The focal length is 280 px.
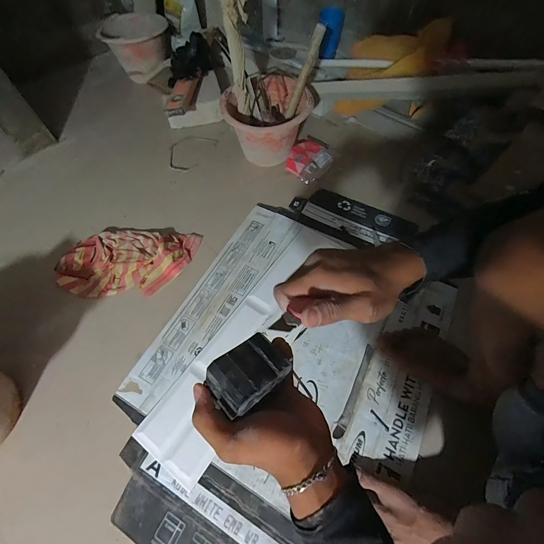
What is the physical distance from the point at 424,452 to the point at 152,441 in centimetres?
49.9

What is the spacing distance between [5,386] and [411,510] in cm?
74.8

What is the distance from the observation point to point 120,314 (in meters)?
0.626

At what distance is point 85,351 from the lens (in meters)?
0.575

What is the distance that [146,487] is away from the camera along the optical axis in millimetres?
492

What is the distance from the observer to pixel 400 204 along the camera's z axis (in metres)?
0.763

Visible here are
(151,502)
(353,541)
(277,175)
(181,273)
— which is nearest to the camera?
(353,541)

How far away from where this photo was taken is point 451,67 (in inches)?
26.60

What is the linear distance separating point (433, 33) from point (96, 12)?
1168 mm

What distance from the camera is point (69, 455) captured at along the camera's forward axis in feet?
1.675

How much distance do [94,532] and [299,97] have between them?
1.025m

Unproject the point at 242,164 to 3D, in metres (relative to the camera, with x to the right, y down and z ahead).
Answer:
(-0.089, -0.328, 0.852)

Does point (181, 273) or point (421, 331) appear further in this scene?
point (181, 273)

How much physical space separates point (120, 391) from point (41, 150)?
78.7 cm

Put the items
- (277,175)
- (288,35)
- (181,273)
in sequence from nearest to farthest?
1. (181,273)
2. (277,175)
3. (288,35)

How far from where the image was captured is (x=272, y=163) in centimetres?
82.7

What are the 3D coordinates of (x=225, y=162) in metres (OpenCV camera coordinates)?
(-0.144, -0.337, 0.862)

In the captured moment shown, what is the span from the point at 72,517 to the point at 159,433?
17.7cm

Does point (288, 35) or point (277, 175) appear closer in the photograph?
point (277, 175)

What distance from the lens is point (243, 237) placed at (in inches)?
28.94

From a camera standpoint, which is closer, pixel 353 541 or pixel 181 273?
pixel 353 541

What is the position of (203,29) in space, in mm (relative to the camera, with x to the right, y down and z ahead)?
(-237, -835, 967)

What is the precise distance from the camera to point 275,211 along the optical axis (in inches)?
30.34
